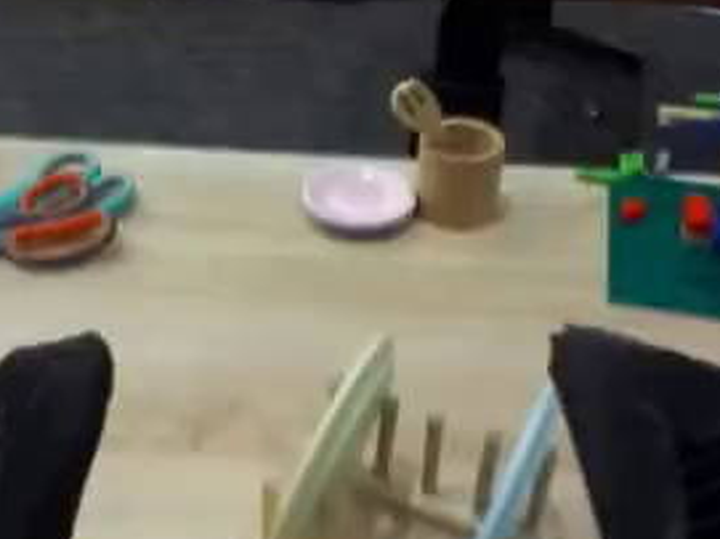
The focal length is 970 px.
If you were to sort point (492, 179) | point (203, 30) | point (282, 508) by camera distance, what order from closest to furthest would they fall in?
point (282, 508)
point (492, 179)
point (203, 30)

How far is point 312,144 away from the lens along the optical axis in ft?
8.21

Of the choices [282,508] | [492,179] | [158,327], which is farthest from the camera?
[492,179]

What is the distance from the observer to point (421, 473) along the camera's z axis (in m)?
0.47

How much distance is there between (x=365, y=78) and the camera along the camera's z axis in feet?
9.26

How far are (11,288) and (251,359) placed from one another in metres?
0.17

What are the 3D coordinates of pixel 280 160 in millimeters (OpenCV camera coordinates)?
(-61, -83, 742)

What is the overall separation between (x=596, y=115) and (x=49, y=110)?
4.843ft

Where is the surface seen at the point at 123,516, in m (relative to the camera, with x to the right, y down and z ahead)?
(-0.116, 0.121, 0.470)

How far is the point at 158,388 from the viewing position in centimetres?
54.1

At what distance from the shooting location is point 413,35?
3.06 meters

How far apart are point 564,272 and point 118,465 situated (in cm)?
31.7

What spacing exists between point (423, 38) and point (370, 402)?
278.3cm

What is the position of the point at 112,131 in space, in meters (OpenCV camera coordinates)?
(-0.643, -0.359, 2.507)

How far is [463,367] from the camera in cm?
56.6

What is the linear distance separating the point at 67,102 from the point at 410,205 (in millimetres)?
2168

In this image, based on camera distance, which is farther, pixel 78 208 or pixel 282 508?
pixel 78 208

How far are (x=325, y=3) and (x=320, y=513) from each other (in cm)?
301.1

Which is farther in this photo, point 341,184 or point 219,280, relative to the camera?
point 341,184

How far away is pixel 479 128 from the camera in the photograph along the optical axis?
671 mm

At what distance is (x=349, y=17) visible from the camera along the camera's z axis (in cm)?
317.2

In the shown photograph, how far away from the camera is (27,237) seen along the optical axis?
623 mm

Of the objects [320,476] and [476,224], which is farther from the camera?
[476,224]
